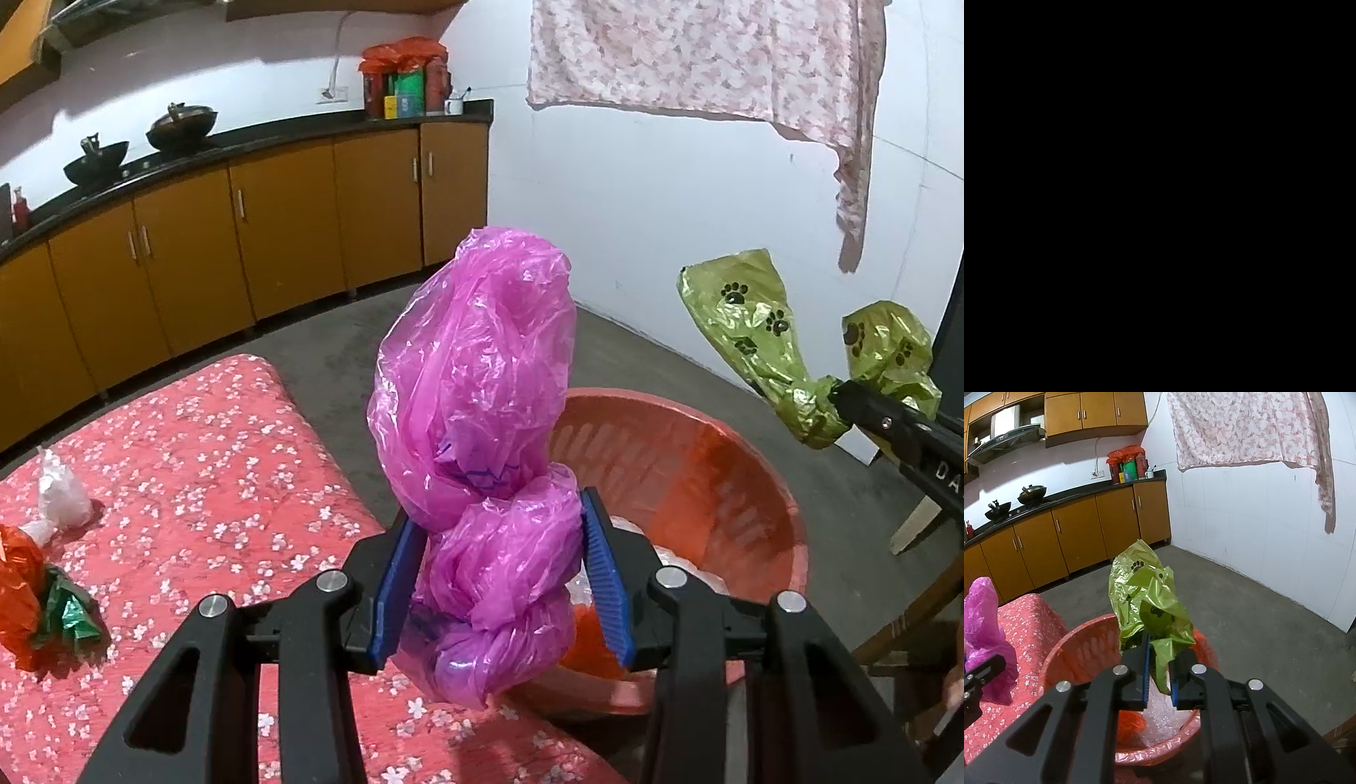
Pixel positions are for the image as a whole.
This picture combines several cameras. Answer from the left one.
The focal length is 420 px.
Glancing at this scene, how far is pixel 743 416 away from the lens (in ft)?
3.630

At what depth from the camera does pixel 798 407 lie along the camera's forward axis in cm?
16.1

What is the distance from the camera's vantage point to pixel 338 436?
1.076 metres

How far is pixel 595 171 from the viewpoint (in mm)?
1362

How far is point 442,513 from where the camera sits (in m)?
0.098

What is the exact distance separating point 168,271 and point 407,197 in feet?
3.391

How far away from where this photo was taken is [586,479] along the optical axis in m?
0.409

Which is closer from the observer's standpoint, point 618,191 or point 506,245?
point 506,245

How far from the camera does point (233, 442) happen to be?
12.32 inches

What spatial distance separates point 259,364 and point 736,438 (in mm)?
486

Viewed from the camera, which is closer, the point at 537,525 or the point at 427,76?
the point at 537,525

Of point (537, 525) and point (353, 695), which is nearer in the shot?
point (537, 525)

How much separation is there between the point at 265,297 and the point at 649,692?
170.1cm

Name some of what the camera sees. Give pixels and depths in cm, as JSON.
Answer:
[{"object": "red basket", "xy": [742, 469], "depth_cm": 30.5}, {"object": "crumpled pink bag", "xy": [478, 416], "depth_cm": 9.4}]

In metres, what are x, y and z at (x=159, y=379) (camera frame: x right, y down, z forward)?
(-1.289, -0.057, 1.295)

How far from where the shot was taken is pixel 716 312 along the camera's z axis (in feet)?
0.679

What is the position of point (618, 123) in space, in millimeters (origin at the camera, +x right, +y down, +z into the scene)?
(467, -950, 1191)

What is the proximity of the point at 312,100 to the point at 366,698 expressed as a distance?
2.268 m
